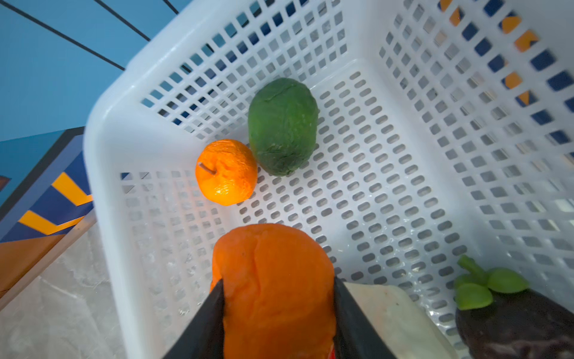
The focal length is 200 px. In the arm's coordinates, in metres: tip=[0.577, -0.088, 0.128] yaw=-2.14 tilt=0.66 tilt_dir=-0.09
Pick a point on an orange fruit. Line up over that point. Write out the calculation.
Orange fruit: at (226, 167)
Where the gripper would land: (278, 289)
Gap right in the image ≈ -0.071 m
Gap up in the image ≈ 0.064 m
Image right, in the arm's axes = (cos(yaw), sin(yaw)) = (cos(-2.14), sin(-2.14)) = (-0.539, -0.842)
Image up, in the arm's axes = (-sin(yaw), cos(yaw)) = (0.842, -0.539)
Move = gap right × image right + gap up × image up = -0.071 × (-0.539, -0.842) + 0.064 × (0.842, -0.539) = (0.092, 0.025) m
New position = tip + move = (0.577, -0.088) + (0.092, 0.025) = (0.669, -0.063) m
Length of the move = √(0.092² + 0.025²) = 0.095 m
Lined up already (within 0.02 m)? 0.095 ≥ 0.02, so no
